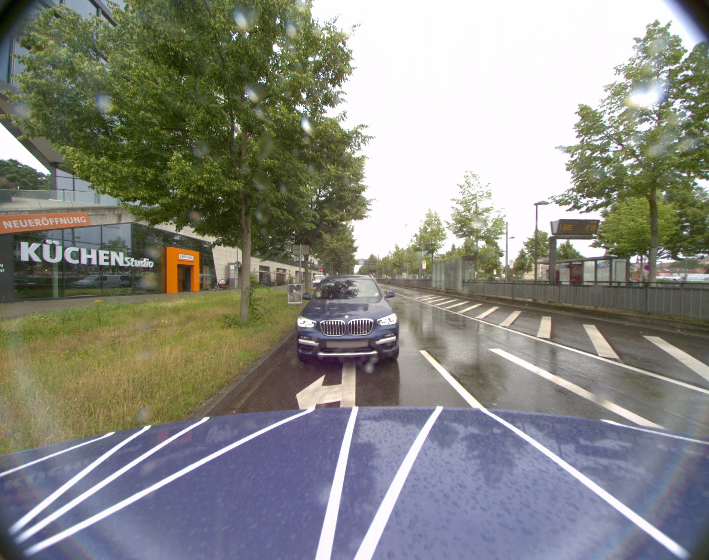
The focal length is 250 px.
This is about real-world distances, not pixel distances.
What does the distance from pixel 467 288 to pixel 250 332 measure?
15543 millimetres

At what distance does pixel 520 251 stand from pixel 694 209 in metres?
22.7

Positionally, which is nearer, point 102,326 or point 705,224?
point 102,326

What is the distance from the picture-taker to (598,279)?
21002 millimetres

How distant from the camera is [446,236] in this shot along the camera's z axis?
27.1 meters

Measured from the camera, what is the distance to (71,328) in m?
6.59

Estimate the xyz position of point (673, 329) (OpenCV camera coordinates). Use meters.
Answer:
(7.92, 1.16, 6.20)

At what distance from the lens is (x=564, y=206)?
9.05 m

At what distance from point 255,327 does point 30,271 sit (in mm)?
29771

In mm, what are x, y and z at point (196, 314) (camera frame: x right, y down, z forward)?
(-5912, 1172, 9244)

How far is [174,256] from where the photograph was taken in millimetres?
21755

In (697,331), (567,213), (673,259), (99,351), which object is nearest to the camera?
(99,351)

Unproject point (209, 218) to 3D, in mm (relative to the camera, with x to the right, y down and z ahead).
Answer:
(-4129, -1823, 7041)

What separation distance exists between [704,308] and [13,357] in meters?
14.2

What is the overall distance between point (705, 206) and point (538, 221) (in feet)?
76.8

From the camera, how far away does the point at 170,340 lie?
5682mm

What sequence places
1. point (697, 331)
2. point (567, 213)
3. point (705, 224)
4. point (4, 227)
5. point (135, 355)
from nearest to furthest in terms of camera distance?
1. point (135, 355)
2. point (697, 331)
3. point (567, 213)
4. point (4, 227)
5. point (705, 224)

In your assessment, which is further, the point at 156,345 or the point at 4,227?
the point at 4,227

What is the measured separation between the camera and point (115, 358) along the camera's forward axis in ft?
14.2

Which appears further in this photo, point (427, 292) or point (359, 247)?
point (359, 247)

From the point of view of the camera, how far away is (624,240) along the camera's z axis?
18.8 metres

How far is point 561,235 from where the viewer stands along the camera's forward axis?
10.2 meters

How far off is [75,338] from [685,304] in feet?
47.2
